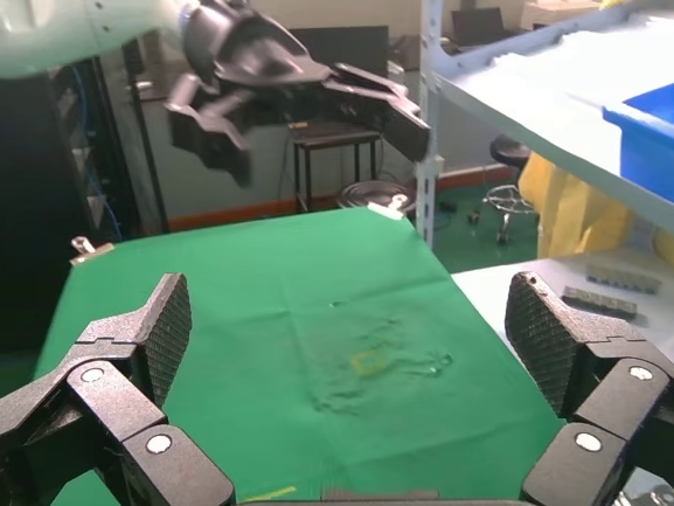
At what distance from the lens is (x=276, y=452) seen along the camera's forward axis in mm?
531

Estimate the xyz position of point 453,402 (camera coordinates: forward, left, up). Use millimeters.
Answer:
(585, -133, -171)

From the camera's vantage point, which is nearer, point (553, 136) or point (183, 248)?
point (553, 136)

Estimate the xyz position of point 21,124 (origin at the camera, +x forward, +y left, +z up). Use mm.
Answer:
(1523, 966, 394)

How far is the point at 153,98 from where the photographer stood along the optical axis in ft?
7.027

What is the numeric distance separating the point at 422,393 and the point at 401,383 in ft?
0.089

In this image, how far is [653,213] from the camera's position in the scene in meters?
0.387

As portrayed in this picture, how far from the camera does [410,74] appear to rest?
8.098 feet

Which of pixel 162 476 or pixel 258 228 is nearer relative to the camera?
pixel 162 476

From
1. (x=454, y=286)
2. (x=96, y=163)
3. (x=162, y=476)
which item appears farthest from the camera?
(x=96, y=163)

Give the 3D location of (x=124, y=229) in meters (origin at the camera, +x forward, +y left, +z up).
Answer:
(2.354, 0.998, 0.109)

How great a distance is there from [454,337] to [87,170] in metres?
1.808

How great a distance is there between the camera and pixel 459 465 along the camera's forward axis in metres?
0.515

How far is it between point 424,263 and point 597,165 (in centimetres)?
41.2

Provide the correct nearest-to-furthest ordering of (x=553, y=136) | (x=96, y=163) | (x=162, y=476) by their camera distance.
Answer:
1. (x=162, y=476)
2. (x=553, y=136)
3. (x=96, y=163)

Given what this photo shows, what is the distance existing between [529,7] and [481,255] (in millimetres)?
1222

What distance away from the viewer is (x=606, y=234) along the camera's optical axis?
1.026 m

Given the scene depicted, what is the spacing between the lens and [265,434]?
552 mm

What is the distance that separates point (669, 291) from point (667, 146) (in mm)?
660

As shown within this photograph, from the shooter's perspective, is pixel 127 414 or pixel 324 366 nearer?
pixel 127 414

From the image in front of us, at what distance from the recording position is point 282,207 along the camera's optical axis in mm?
2661

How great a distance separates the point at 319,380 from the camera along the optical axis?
61.6 cm

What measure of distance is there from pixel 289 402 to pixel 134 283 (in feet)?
1.179
